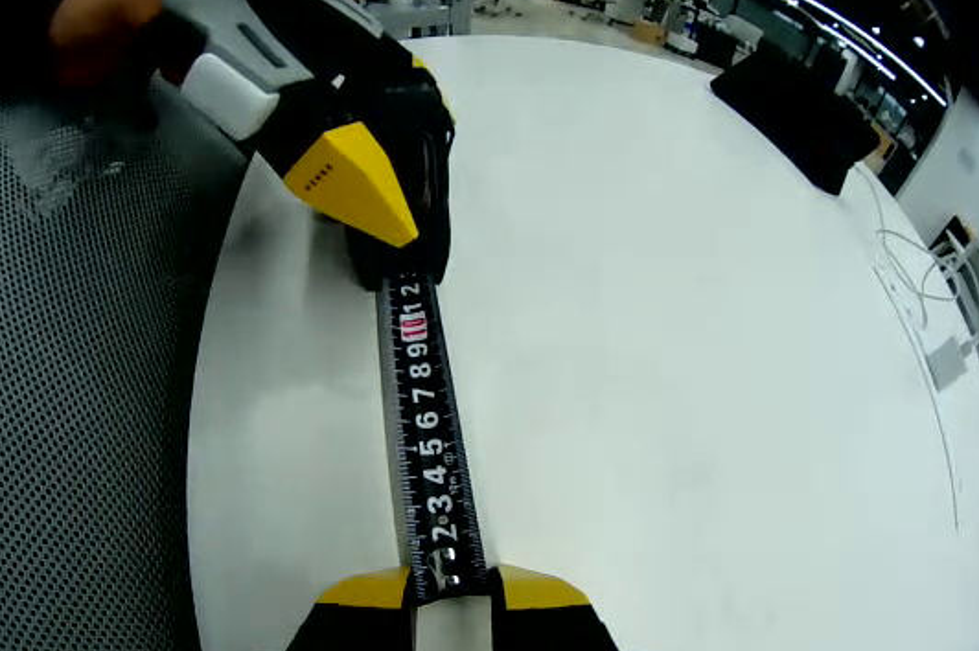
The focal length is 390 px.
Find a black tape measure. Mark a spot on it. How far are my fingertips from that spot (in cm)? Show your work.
Where the fingertips would meet: at (452, 563), depth ~ 12.5 cm
Black tape measure: at (440, 526), depth ~ 12.2 cm
Ahead = object depth - fingertip depth = 12.2 - 12.5 = -0.3 cm
Right of the fingertips ~ -0.4 cm
Down from the fingertips ~ -1.5 cm
Total distance = sqrt(ahead**2 + right**2 + down**2) = sqrt((-0.3)**2 + (-0.4)**2 + (-1.5)**2) = 1.6 cm
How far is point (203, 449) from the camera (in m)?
0.146
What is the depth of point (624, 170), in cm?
22.0
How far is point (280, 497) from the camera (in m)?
0.138
